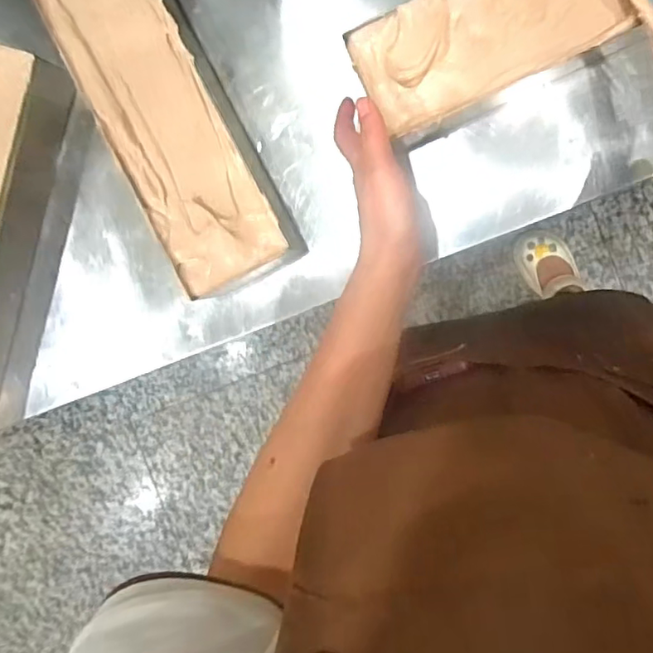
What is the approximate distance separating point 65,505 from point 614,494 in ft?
5.238

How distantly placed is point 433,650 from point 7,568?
70.89 inches

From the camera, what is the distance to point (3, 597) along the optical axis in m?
1.702

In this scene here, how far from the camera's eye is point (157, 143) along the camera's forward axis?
50.2 centimetres

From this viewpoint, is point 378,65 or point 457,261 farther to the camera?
point 457,261

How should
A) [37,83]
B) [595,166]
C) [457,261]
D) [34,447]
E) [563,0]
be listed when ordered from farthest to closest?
[34,447], [457,261], [37,83], [595,166], [563,0]

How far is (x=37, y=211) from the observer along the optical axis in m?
0.601

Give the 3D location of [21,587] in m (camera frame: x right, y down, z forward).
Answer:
(-0.786, 0.672, 1.676)

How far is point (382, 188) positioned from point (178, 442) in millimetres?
1251

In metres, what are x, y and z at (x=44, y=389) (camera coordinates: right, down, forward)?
(-0.276, 0.058, 0.613)

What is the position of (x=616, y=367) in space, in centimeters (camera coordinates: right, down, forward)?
(23.8, 3.2, 44.0)

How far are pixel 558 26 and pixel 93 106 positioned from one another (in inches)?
15.84

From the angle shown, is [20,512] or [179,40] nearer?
[179,40]

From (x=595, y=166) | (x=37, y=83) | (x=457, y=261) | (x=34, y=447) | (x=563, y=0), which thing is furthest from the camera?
(x=34, y=447)

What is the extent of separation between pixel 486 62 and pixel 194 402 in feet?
3.918

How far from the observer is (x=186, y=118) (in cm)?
49.0

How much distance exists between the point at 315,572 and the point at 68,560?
1.581m

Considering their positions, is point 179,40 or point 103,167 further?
point 103,167

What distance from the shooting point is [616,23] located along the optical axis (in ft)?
1.349

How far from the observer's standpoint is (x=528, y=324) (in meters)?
0.499

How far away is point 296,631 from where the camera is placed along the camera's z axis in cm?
22.9

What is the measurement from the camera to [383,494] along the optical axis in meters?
0.261

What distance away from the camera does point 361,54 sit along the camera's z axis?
0.462 meters
